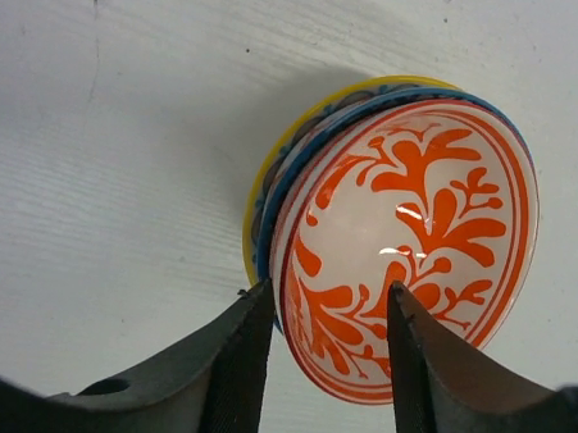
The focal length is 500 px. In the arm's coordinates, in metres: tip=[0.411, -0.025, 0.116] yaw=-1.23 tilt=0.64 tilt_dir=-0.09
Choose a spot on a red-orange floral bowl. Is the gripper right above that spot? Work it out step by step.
Red-orange floral bowl: at (419, 199)
Where the gripper would land: (300, 275)
Gap right in the picture ≈ 0.057 m
Gap up in the picture ≈ 0.020 m
Picture right, in the arm's axes = (cos(yaw), sin(yaw)) = (cos(-1.23), sin(-1.23)) = (0.334, -0.942)
Picture up, in the arm's axes = (-sin(yaw), cos(yaw)) = (0.942, 0.334)
Move = gap right * picture right + gap up * picture up = 0.057 * (0.334, -0.942) + 0.020 * (0.942, 0.334) = (0.038, -0.047) m
Target = tip + move = (0.411, -0.025) + (0.038, -0.047) = (0.449, -0.072) m
Distance to move = sqrt(0.038^2 + (-0.047)^2) = 0.060 m
Lined up (within 0.02 m)? 0.060 >= 0.02, so no
